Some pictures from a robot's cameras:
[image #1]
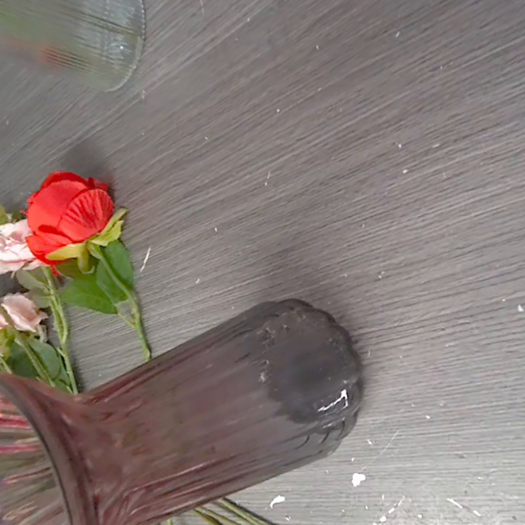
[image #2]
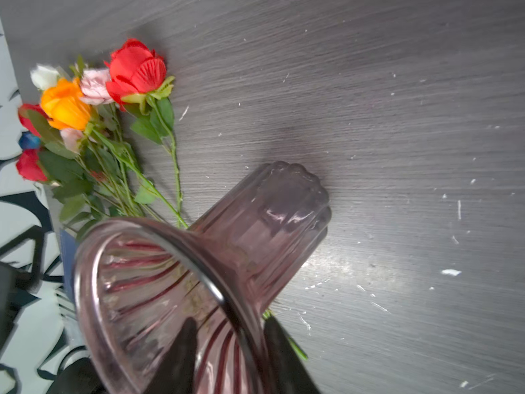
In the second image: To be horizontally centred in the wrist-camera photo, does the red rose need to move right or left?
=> right
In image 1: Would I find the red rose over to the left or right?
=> left
